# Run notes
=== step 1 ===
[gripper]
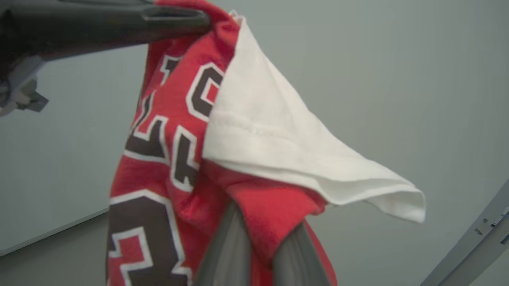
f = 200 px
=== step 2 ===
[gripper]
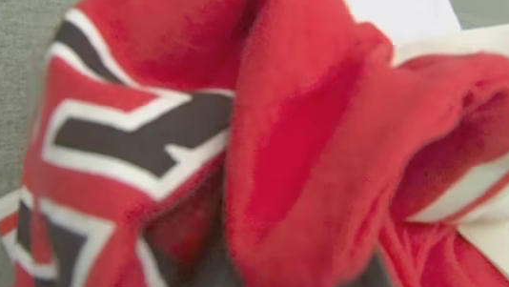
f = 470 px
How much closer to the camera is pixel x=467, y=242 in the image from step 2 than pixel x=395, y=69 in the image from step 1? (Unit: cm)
29.2

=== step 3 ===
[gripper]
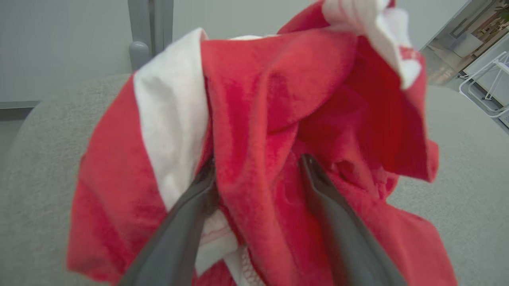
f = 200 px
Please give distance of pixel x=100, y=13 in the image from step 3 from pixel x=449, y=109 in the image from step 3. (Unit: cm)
68.4

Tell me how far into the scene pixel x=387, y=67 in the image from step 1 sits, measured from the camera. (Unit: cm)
41.2

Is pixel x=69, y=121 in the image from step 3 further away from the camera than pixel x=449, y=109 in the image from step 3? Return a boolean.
false

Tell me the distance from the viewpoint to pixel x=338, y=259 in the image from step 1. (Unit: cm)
52.7

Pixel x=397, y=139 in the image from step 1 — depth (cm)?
42.4

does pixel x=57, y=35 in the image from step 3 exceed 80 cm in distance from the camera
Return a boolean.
false

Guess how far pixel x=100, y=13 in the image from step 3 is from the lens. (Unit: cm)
32.9

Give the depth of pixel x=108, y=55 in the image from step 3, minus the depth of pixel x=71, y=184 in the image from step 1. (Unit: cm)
-13.1

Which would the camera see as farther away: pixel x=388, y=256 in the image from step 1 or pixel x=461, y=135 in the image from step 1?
pixel x=388, y=256 in the image from step 1

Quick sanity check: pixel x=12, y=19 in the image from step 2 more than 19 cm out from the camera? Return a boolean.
false

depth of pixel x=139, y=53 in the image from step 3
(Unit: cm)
39.9

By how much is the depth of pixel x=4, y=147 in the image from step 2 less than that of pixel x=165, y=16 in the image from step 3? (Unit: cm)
25.8

